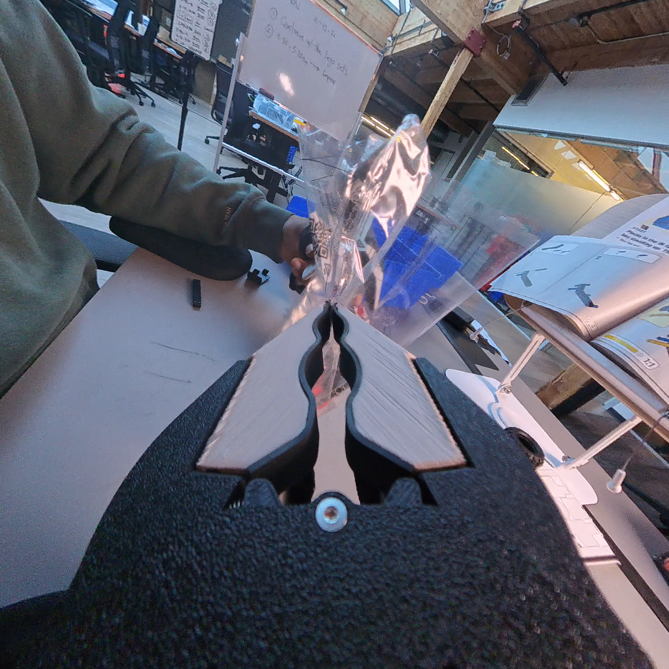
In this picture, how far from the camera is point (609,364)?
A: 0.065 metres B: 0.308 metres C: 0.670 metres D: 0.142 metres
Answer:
B
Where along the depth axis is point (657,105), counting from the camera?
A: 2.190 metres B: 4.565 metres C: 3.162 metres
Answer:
C
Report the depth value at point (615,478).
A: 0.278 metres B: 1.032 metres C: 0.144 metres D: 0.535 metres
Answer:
A
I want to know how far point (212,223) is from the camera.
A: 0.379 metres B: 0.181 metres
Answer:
A
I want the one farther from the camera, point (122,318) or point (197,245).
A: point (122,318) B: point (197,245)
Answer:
B
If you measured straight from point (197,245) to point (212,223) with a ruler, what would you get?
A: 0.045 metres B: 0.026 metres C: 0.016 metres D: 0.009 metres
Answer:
A
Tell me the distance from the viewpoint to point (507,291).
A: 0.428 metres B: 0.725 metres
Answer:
A
